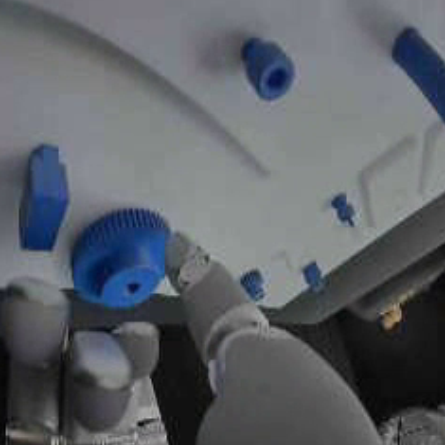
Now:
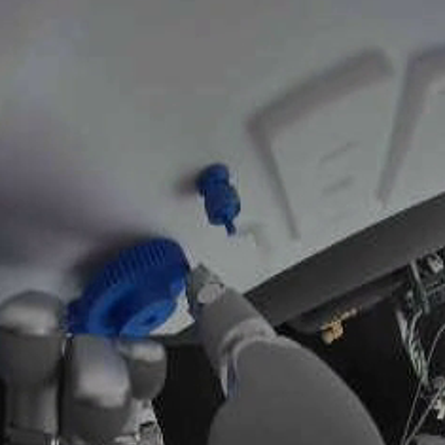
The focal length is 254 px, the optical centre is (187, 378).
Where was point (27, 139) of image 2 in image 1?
[285, 184]
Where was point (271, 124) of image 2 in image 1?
[367, 176]
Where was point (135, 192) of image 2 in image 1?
[307, 209]
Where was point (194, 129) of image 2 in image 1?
[337, 182]
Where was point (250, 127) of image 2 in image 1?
[357, 178]
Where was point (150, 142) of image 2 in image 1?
[321, 188]
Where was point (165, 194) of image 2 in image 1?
[317, 210]
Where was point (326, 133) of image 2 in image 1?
[389, 176]
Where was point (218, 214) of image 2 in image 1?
[344, 220]
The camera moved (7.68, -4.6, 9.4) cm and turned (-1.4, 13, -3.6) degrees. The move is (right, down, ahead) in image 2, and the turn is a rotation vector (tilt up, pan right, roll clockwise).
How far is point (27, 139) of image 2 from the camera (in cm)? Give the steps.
Same point in image 1: (285, 184)
Lens distortion: too large to triangulate
Depth ≈ 4.7 cm
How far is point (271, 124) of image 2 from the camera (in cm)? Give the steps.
Same point in image 1: (367, 176)
Lens distortion: too large to triangulate
Depth ≈ 6.6 cm
